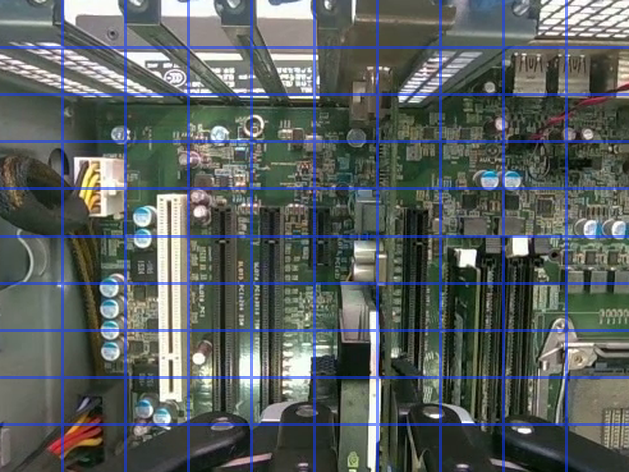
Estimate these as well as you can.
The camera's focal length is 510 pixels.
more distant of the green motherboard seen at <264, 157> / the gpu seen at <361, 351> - The green motherboard.
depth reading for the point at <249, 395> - 22.5 cm.
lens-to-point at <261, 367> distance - 22.4 cm.
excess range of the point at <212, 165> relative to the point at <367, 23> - 11.4 cm.
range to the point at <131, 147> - 21.5 cm.
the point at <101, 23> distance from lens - 11.3 cm.
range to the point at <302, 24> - 11.0 cm.
